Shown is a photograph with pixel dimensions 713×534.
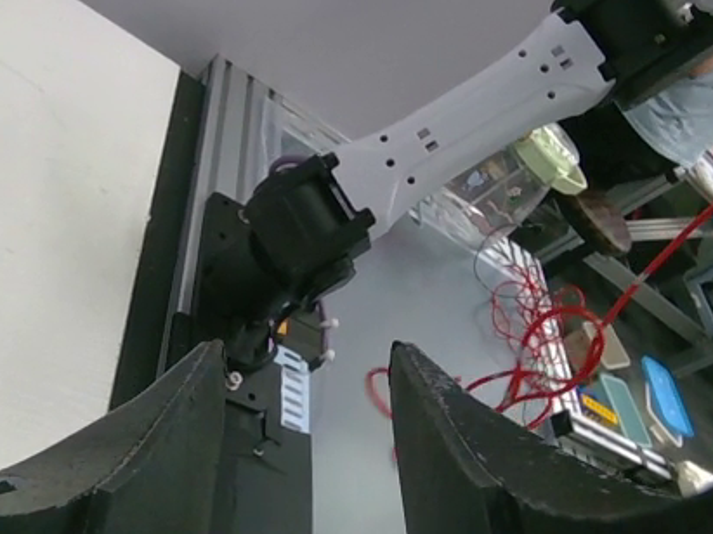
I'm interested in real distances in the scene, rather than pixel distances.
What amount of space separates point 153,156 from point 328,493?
1.035 feet

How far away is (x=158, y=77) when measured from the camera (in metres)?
0.643

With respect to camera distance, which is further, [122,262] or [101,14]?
[101,14]

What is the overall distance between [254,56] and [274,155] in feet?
0.398

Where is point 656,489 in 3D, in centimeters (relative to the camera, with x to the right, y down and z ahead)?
(40.3, 30.0, 93.3)

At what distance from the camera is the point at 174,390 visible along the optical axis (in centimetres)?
10.9

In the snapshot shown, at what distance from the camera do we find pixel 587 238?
79.99 inches

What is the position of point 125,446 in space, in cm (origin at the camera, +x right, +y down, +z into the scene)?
(-3.0, 2.3, 8.6)

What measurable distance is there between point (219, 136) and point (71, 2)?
17.8 cm

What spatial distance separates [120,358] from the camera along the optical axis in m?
0.455

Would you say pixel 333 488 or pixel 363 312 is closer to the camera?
pixel 333 488

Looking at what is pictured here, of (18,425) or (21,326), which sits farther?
(21,326)

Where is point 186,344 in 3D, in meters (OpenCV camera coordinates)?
(-0.125, 0.057, 0.492)

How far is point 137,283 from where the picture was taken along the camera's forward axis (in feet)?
1.643

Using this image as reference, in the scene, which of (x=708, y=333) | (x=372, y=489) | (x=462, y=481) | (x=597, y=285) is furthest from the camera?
(x=708, y=333)

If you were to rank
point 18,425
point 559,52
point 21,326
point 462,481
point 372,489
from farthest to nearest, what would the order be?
point 372,489 → point 559,52 → point 21,326 → point 18,425 → point 462,481

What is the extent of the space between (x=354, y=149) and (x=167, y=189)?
198mm

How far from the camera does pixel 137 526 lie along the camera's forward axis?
7.6cm

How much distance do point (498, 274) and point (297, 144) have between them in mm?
349

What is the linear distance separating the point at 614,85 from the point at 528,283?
1.822 ft

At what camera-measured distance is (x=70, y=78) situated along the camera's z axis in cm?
55.4

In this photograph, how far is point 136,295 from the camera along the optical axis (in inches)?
19.43

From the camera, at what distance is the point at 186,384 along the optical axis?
112 mm
